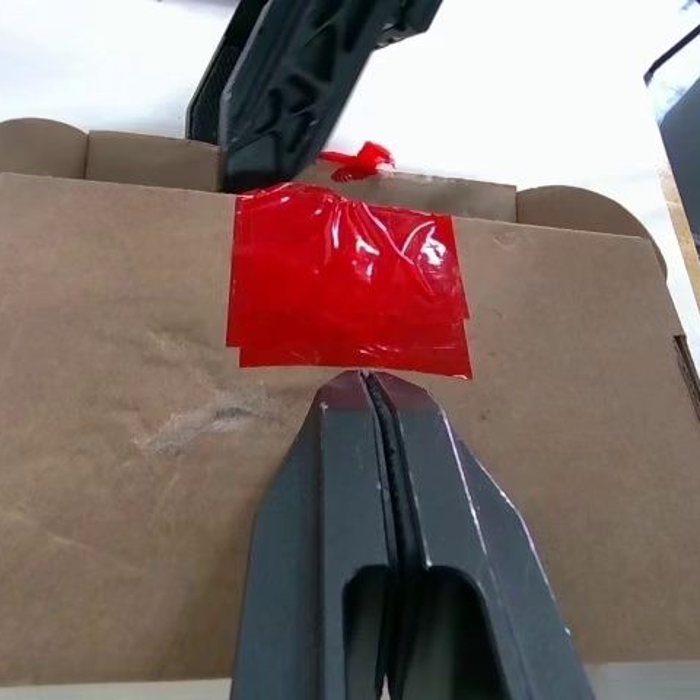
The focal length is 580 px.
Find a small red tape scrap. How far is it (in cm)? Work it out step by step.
Location: (346, 283)
Edge pixels: (232, 273), (461, 284)
Apparent size = sqrt((461 - 232)^2 + (284 - 273)^2) = 229 px
Real size: about 4.8 cm
Distance = focal length * real size / apparent size = 580 * 4.8 / 229 = 12.2 cm
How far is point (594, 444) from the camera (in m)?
0.107
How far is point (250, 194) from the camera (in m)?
0.122
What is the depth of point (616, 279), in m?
0.134
